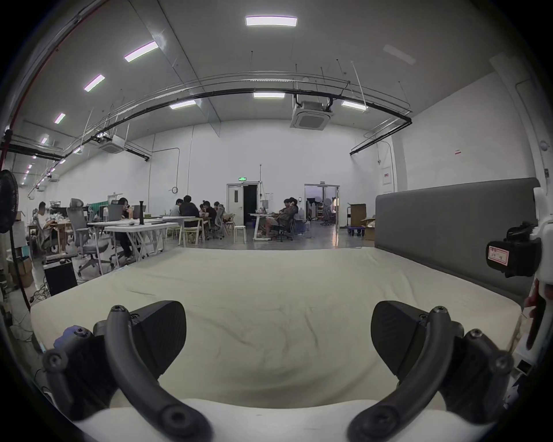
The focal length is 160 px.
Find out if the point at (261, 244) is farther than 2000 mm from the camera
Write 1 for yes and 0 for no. 1
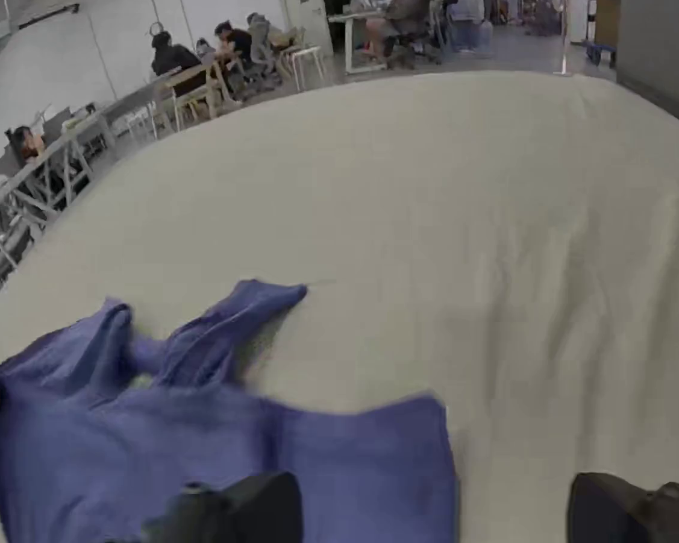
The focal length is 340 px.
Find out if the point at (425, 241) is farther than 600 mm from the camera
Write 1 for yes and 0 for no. 0
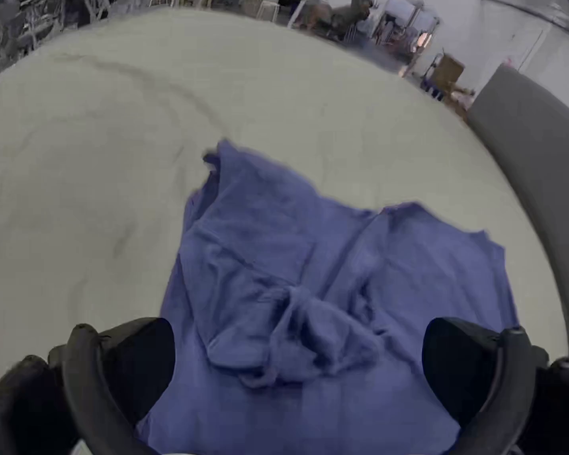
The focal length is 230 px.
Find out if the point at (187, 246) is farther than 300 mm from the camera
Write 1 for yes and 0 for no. 0
